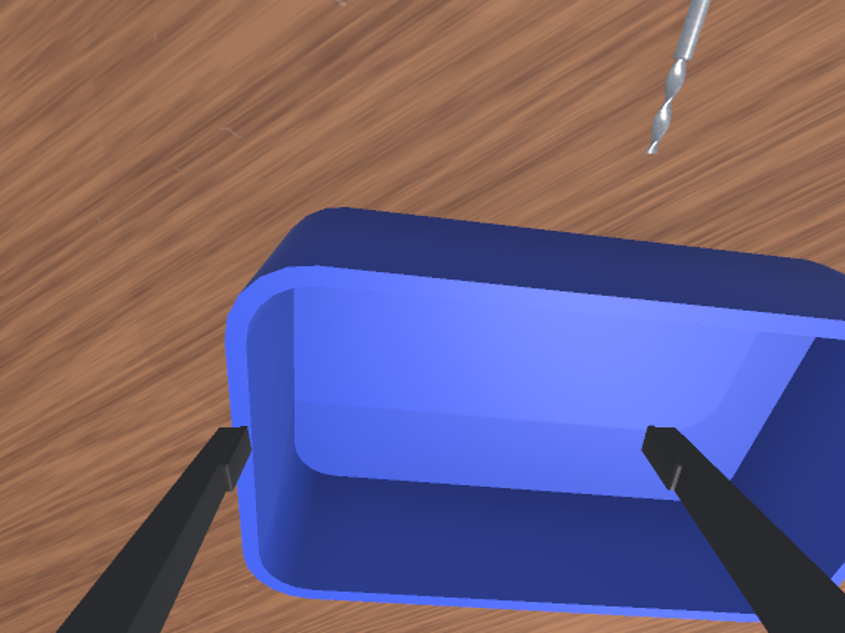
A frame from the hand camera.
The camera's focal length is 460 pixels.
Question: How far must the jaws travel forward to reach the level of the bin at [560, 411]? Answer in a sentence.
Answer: The bin lies ahead of the gripper tips, along the gripper axis, by 106 mm.

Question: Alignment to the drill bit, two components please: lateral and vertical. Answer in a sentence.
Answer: In the plane perpendicular to the gripper's axis, the tool must move to align with the drill bit by 91 mm right and 95 mm up.

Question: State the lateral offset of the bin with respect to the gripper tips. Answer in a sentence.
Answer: The lateral shift required before the jaws line up with the bin is 69 mm right.

